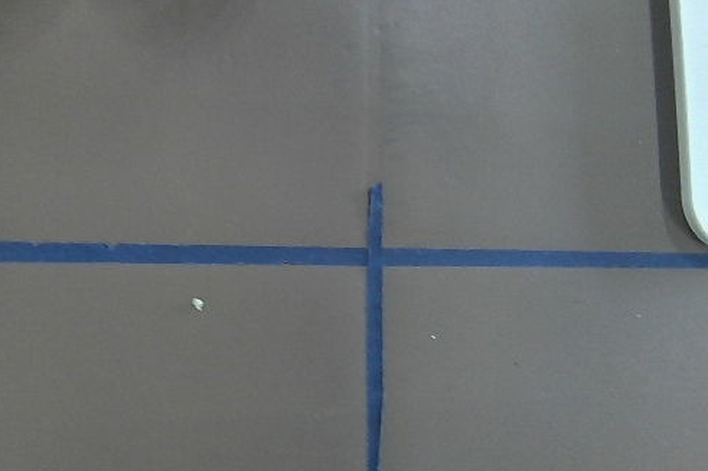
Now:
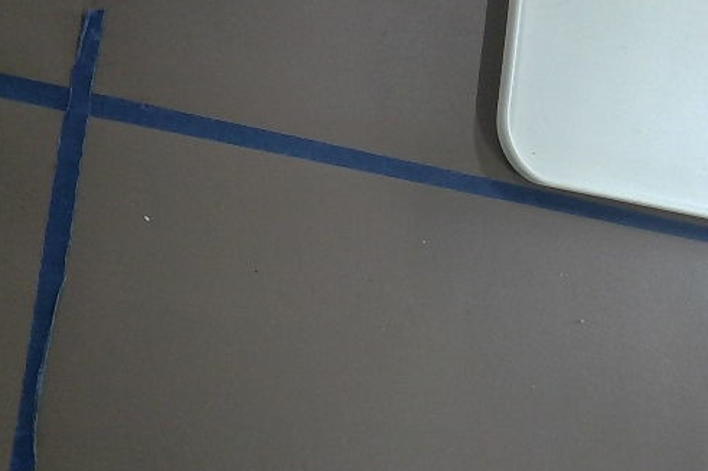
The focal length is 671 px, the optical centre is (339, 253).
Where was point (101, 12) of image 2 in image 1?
[380, 186]
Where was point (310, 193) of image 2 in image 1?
[546, 294]
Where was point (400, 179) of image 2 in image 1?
[612, 268]
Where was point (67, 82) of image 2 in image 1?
[365, 244]
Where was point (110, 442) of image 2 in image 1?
out of view
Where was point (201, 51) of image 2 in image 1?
[452, 198]
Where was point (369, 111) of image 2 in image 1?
[580, 218]
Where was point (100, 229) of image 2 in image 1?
[402, 352]
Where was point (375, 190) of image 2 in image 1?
[595, 281]
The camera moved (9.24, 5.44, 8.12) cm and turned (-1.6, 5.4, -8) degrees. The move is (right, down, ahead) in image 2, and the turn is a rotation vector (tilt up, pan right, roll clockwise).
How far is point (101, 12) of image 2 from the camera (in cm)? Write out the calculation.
In image 1: (380, 186)
Lens distortion: small
With the camera's turn undone = (380, 186) rotated by (1.6, -5.4, 8) degrees = (327, 169)
Shift in x = 327 - 101 = 226 px
Pixels from centre = 327 - 339 = -12 px
Depth = (focal length × move right - pixels from centre × move ahead) / shift = (671 × 9.24 - (-12) × 8.12) / 226 = (6200.04 - (-97.44)) / 226 = 6297.48 / 226 = 27.9 cm
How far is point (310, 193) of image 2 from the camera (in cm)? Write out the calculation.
In image 1: (546, 294)
Lens distortion: small
With the camera's turn undone = (546, 294) rotated by (1.6, -5.4, 8) degrees = (472, 298)
Shift in x = 472 - 310 = 162 px
Pixels from centre = 472 - 339 = 133 px
Depth = (focal length × move right - pixels from centre × move ahead) / shift = (671 × 9.24 - 133 × 8.12) / 162 = (6200.04 - 1079.96) / 162 = 5120.08 / 162 = 31.6 cm
